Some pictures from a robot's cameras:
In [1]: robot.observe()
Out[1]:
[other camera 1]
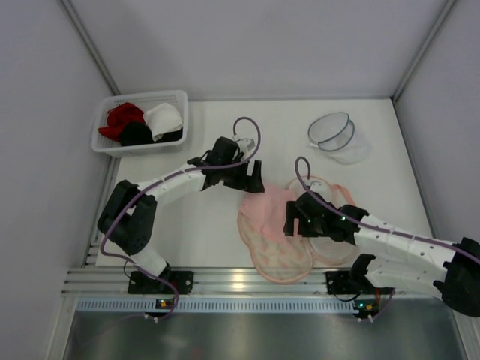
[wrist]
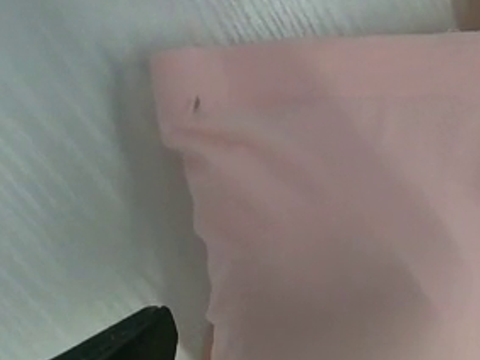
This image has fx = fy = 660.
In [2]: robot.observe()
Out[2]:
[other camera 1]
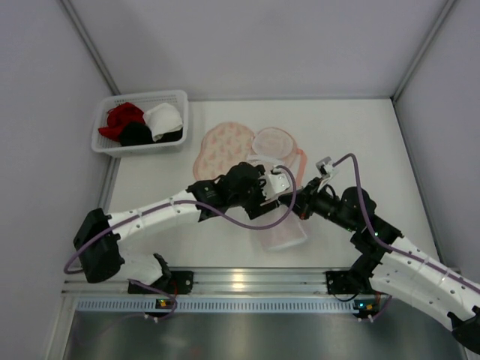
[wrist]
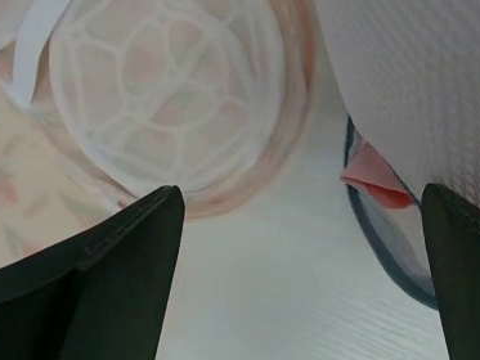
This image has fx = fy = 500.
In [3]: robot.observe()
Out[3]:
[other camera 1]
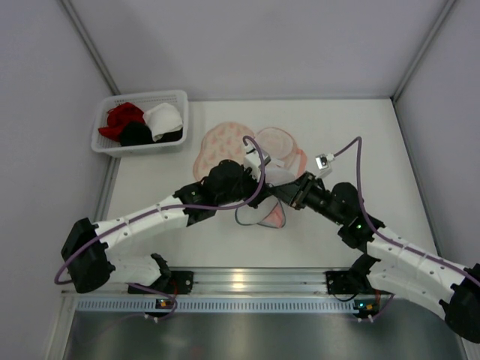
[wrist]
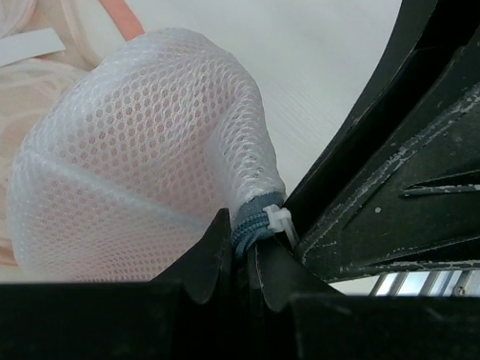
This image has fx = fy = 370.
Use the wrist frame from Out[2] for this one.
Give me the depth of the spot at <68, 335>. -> 8.6 centimeters
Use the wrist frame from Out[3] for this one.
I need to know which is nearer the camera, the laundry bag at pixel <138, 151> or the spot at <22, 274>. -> The laundry bag at pixel <138, 151>
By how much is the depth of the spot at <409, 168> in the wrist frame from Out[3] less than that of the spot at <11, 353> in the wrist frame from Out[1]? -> 9.4 centimeters
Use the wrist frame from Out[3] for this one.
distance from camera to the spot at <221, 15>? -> 37.9 centimeters
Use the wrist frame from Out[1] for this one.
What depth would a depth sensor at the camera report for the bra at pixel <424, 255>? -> 17.8 centimeters
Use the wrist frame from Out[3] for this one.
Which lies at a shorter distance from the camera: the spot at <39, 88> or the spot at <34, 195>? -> The spot at <34, 195>
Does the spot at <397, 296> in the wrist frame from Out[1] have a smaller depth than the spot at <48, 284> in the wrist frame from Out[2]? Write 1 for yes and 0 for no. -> 0
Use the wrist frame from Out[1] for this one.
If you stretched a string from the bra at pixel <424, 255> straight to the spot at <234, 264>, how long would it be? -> 5.2 centimeters
